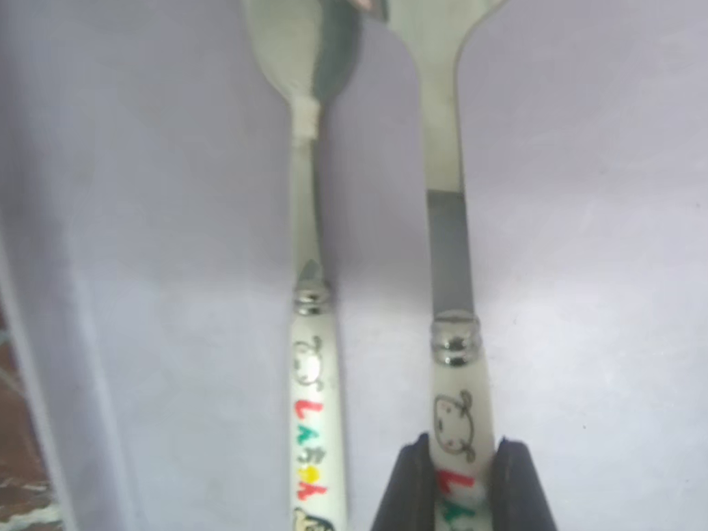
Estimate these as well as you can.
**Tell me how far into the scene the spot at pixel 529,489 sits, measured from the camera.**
0.078 m

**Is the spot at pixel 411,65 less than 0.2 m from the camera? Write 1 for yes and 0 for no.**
1

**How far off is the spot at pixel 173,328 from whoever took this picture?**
0.137 m

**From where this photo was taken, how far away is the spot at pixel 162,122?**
0.115 m

